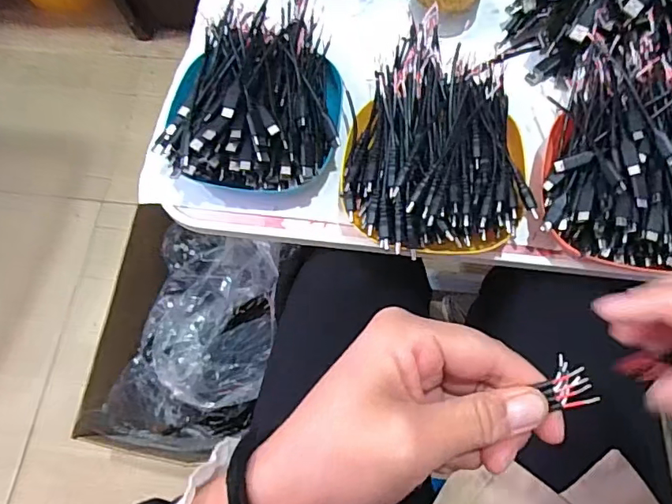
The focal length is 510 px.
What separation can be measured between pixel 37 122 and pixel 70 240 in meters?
0.331

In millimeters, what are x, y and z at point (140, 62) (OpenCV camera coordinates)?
(-421, -412, 1130)

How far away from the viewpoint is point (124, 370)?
28.55 inches

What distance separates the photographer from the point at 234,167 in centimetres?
38.8

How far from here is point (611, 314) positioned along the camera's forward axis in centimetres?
20.1

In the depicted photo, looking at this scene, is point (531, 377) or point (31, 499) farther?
point (31, 499)

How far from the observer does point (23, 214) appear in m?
1.099

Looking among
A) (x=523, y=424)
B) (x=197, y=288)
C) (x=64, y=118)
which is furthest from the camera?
(x=64, y=118)

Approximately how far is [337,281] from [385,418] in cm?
24.2

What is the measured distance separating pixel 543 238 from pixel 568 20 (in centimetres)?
19.9

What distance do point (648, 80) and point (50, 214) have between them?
41.50 inches

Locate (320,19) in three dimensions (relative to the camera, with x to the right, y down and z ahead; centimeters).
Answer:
(-1.2, -20.0, 43.8)

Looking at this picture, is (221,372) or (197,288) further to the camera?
(197,288)

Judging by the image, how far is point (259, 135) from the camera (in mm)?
377

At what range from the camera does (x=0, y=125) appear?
1.187 metres

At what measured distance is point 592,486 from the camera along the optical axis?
37.3 centimetres

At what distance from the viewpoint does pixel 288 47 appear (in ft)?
1.384

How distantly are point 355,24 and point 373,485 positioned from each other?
423mm

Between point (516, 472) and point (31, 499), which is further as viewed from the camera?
point (31, 499)

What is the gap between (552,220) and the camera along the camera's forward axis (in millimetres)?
366

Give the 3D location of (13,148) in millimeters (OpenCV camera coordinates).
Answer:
(-705, -227, 1162)

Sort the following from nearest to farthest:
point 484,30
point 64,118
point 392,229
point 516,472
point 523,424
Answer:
1. point 523,424
2. point 392,229
3. point 516,472
4. point 484,30
5. point 64,118

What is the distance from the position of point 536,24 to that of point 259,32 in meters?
0.243
